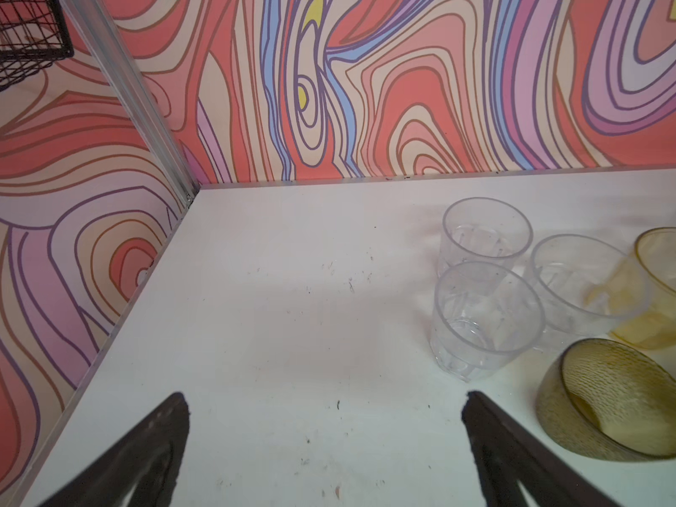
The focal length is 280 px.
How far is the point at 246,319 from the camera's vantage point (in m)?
0.358

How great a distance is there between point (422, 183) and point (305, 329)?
1.010ft

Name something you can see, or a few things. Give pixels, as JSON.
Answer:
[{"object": "clear glass", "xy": [486, 320]}, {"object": "olive-brown glass", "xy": [615, 399]}]

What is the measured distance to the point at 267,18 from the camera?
387 mm

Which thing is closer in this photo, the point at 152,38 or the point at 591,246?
the point at 591,246

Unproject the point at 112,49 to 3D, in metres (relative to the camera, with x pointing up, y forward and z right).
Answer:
(0.282, 0.399, -0.333)

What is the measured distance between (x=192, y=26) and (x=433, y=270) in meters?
0.469

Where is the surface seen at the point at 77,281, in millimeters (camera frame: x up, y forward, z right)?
(-35, 368, -353)

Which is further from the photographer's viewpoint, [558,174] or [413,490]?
[558,174]

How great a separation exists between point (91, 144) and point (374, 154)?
0.438 metres

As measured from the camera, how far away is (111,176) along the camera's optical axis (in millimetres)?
418

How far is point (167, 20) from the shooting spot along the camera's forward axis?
39.2cm

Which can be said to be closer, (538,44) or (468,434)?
(468,434)

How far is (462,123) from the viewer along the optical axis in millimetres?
469

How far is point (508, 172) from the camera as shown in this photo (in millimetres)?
510

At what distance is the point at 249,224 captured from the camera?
1.537 feet

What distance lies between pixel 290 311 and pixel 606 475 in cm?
31.5

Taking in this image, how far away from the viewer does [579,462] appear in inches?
9.77
